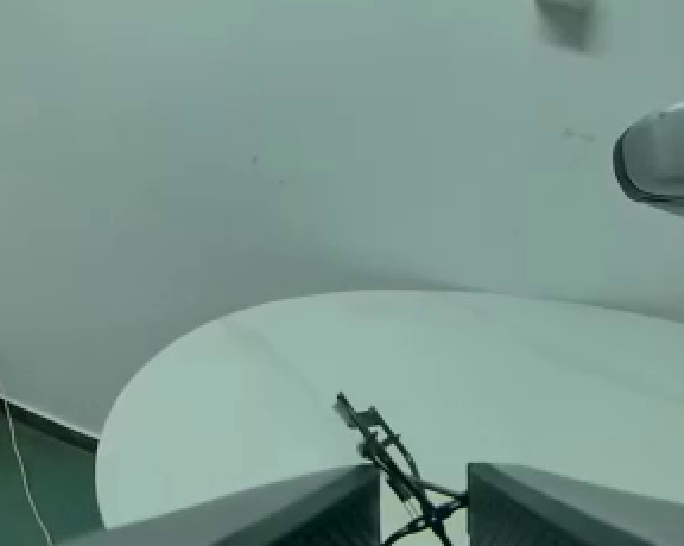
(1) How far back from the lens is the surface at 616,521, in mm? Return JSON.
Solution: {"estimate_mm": 53}
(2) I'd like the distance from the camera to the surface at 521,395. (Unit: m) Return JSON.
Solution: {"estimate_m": 0.351}
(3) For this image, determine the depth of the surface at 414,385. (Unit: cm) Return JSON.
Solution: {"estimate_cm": 37.8}
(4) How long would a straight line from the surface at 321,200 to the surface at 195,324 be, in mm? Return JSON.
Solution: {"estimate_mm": 418}
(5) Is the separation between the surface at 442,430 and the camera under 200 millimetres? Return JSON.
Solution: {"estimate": false}
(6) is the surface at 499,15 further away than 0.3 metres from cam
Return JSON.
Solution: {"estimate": true}
